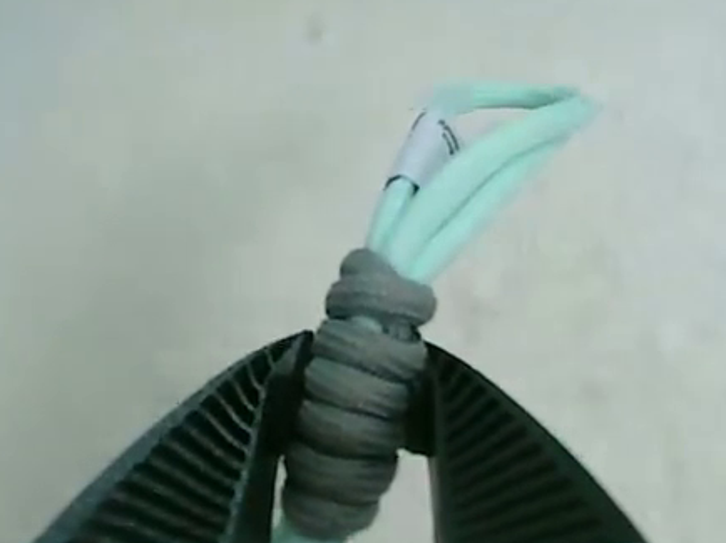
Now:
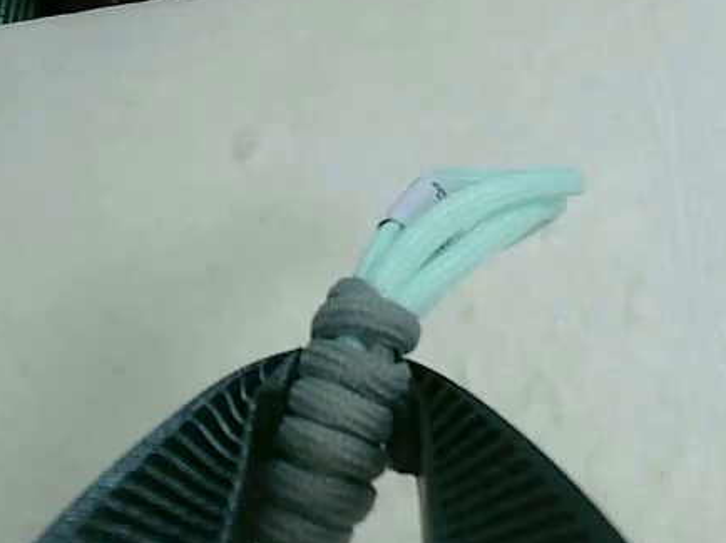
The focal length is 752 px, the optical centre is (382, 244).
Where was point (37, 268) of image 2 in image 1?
[165, 136]
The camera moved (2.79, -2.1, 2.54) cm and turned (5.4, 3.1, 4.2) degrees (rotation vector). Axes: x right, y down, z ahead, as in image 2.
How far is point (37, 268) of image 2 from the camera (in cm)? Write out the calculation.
Match in image 1: (165, 136)
Lens distortion: small
Corrected for the turn = (165, 136) rotated by (-5.4, -3.1, -4.2) degrees = (117, 224)
Shift in x = 117 - 37 = 80 px
Pixels from centre = 117 - 382 = -265 px
Depth = (focal length * move right - pixels from centre * move ahead) / shift = (752 * 2.79 - (-265) * 2.54) / 80 = (2098.08 - (-673.1)) / 80 = 2771.18 / 80 = 34.6 cm
